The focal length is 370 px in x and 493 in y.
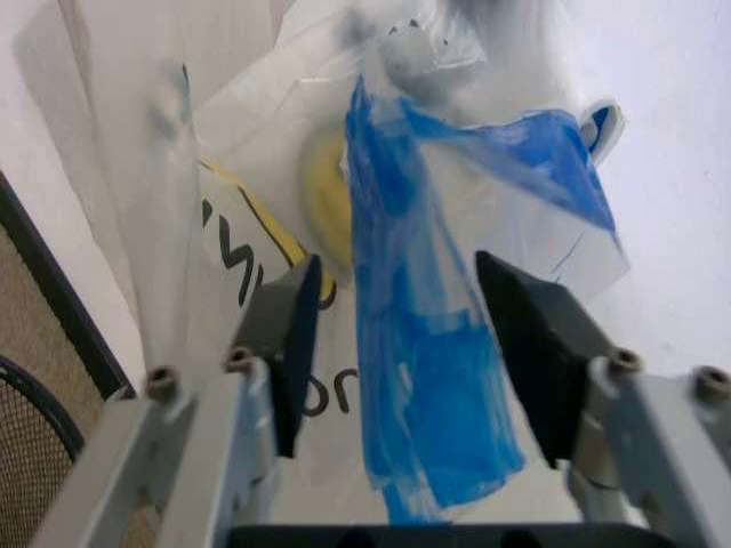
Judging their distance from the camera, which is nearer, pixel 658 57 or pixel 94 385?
pixel 658 57

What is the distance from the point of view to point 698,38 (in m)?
0.24

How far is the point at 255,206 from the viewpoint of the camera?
0.36m

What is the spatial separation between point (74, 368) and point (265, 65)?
0.45m

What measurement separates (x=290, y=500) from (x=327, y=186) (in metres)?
0.24

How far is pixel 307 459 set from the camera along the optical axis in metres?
0.36

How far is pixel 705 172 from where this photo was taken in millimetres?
242

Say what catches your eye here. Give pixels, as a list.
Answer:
- blue handle strip (422,377)

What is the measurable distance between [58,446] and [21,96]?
0.54 metres

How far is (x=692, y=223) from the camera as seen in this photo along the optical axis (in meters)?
0.25

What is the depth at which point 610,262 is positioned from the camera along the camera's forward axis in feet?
0.88

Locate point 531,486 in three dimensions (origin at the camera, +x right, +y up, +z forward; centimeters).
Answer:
(14.0, -13.1, 30.2)

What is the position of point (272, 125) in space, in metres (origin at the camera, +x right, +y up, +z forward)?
(-0.082, 0.103, 0.342)

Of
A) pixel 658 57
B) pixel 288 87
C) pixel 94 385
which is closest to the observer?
pixel 658 57

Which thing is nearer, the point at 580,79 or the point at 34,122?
the point at 580,79

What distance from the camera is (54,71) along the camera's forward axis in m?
0.52

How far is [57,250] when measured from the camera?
1.798 ft

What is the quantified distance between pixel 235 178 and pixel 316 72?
0.12 metres
